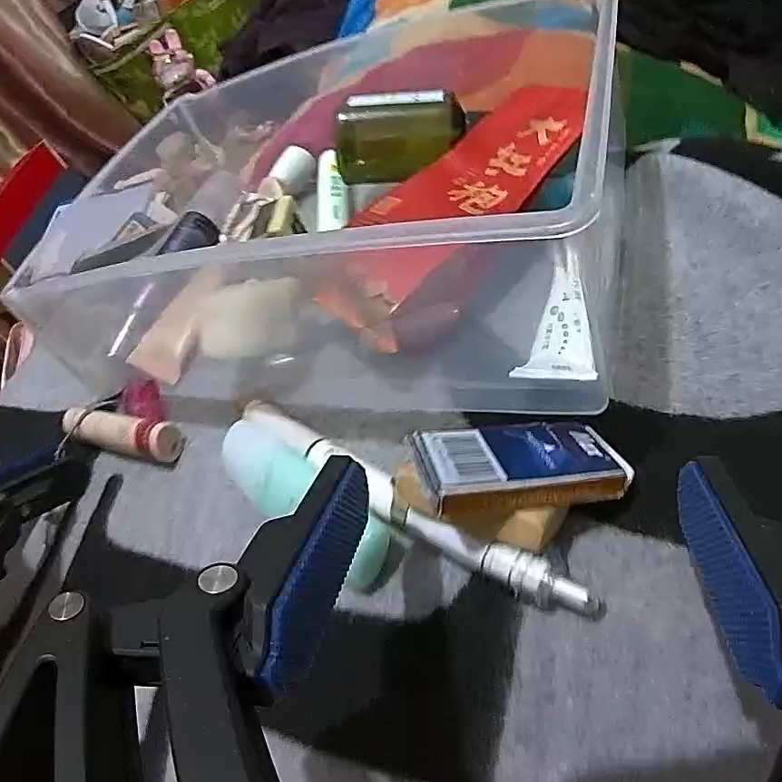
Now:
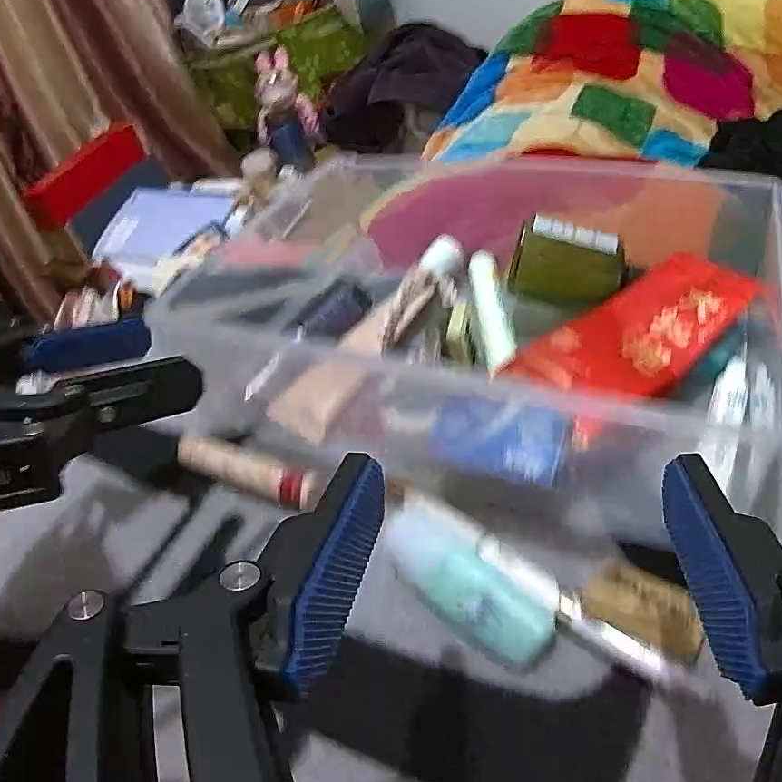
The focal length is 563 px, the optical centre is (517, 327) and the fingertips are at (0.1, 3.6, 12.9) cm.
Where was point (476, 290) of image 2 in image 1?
[319, 187]
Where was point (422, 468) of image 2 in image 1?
[261, 377]
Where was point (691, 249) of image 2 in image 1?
[532, 81]
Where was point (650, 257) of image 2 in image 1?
[490, 102]
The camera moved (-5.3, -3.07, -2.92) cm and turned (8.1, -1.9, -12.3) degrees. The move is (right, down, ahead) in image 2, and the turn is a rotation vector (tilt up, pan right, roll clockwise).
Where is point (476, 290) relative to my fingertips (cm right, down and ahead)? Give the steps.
Same point in image 1: (319, 187)
Lens distortion: too large to triangulate
Estimated depth ≈ 30.0 cm
Right of the camera = (x - centre x) · depth / focal length = (476 - 517) · 30.0 / 563 = -2.2 cm
Down from the camera = (y - centre y) · depth / focal length = (290 - 327) · 30.0 / 563 = -2.0 cm
From the fingertips = (right, down, depth) - fingertips = (-2.2, -2.0, 30.0) - (0.1, 3.6, 12.9) = (-2.3, -5.6, 17.1) cm
Between the fingers? no
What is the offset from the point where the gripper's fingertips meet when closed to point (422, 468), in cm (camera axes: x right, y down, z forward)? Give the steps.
Same point in image 1: (261, 377)
Lens distortion: too large to triangulate
Estimated depth ≈ 20.7 cm
Right of the camera ≈ -3.6 cm
Down from the camera ≈ 5.4 cm
From the fingertips = (right, down, depth) - fingertips = (-3.6, 5.4, 20.7) - (0.1, 3.6, 12.9) = (-3.7, 1.8, 7.8) cm
Between the fingers? no
